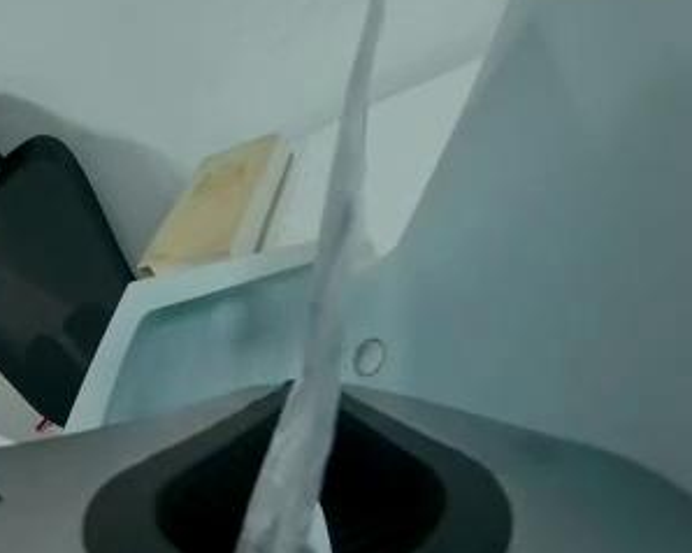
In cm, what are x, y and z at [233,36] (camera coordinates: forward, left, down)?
(41.8, 16.1, -34.9)

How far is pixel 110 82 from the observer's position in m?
0.424

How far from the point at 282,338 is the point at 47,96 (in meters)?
0.558

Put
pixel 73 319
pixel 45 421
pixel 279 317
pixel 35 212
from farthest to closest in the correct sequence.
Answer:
1. pixel 45 421
2. pixel 73 319
3. pixel 35 212
4. pixel 279 317

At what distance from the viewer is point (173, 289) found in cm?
31.4

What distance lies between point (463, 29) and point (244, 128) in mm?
394

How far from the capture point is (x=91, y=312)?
21.77 inches

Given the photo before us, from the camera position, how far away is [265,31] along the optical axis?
422 millimetres

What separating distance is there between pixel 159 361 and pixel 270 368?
0.108 meters

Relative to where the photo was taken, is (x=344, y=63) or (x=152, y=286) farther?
(x=344, y=63)

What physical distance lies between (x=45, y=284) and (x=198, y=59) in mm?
493

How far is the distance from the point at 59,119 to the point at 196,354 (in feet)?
1.601

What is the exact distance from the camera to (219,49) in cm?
42.9

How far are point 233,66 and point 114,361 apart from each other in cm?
43.6

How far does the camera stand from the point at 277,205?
0.435m

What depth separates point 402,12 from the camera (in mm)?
431

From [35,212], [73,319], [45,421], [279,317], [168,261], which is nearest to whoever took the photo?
[279,317]

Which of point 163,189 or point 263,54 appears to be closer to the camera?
point 263,54

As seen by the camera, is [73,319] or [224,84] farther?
[73,319]

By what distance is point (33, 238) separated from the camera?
0.468 m

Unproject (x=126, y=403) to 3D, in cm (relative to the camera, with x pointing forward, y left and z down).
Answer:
(26.9, 18.7, 11.7)

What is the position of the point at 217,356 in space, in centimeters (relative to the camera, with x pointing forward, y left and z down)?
(33.0, 12.4, 8.1)

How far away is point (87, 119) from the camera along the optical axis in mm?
456
